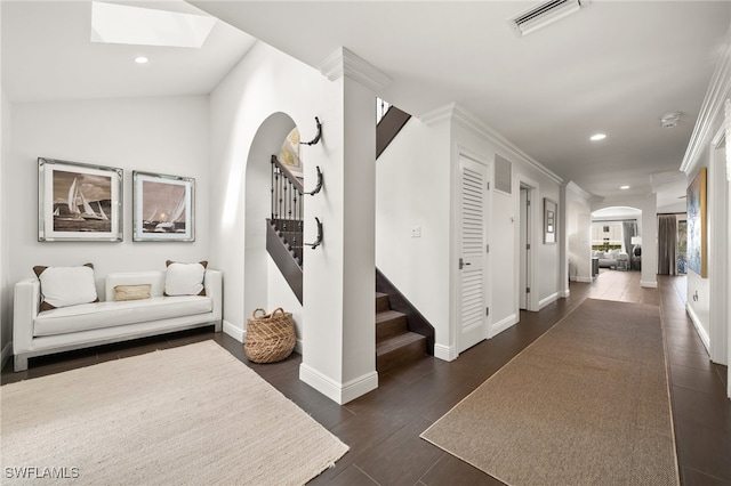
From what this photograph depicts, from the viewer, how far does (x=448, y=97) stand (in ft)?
8.72

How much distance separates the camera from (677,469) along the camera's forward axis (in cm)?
151

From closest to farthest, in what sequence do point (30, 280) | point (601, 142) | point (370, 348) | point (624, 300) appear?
point (370, 348) → point (30, 280) → point (601, 142) → point (624, 300)

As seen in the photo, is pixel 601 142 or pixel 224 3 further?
pixel 601 142

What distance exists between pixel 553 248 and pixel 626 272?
7.78 m

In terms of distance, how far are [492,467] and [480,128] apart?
2952 mm

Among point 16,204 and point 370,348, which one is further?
point 16,204

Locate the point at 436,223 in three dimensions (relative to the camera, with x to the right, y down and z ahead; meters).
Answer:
(0.70, -0.20, 2.97)

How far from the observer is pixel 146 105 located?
13.1 feet

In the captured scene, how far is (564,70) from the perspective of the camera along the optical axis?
2.21 m

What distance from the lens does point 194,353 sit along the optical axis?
3.01 m

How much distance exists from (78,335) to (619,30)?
4.84 metres

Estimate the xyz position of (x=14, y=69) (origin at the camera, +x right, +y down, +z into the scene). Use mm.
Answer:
(-3134, -1554, 2709)

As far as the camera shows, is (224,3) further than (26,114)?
No

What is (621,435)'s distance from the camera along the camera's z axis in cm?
177

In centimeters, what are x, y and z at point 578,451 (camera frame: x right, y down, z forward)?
(114, 111, 162)

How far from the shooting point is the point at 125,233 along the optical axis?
3811mm

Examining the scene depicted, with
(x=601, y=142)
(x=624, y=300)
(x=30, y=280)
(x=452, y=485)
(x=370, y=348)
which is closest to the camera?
(x=452, y=485)

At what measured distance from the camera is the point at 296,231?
3.71 m

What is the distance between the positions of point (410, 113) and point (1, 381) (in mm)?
4106

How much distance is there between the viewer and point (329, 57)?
208 centimetres

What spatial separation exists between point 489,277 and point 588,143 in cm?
218

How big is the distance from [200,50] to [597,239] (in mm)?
17453
